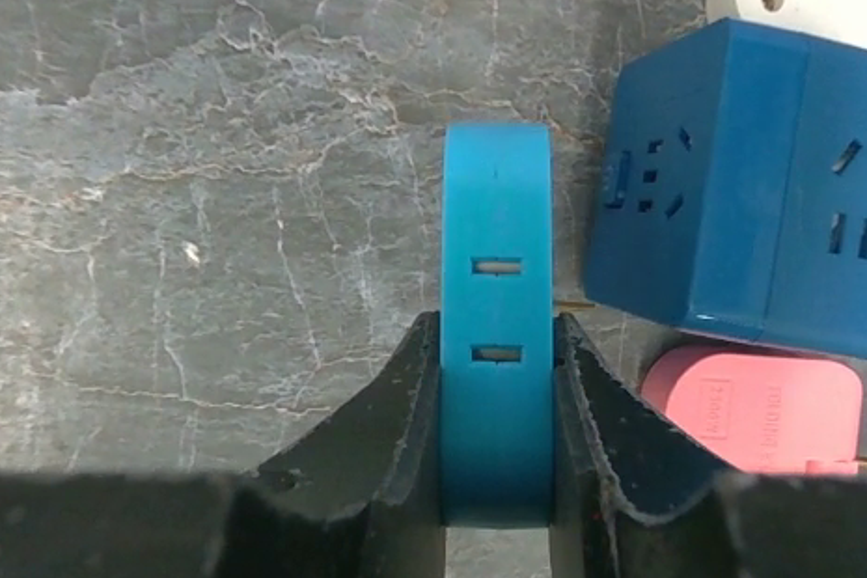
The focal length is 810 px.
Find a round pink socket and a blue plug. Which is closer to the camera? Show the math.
Round pink socket: pixel (767, 411), depth ≈ 19.5 cm
Blue plug: pixel (795, 142), depth ≈ 14.6 cm
Depths: 14.6 < 19.5
Closer to the camera: blue plug
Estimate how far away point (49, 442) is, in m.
0.175
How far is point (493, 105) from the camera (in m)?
0.194
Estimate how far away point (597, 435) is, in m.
0.089
